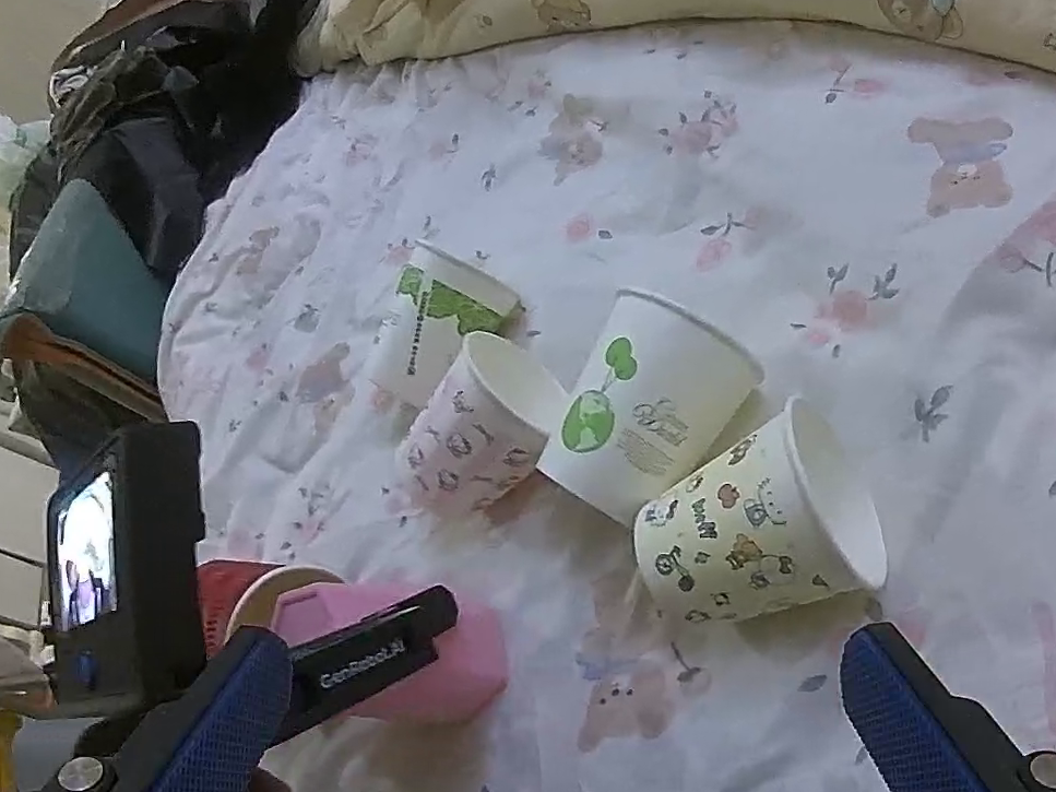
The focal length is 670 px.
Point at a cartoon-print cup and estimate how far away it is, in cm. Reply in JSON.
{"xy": [770, 529], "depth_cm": 19.5}
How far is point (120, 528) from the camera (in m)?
0.15
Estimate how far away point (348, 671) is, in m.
0.18
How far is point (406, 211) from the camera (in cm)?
51.1
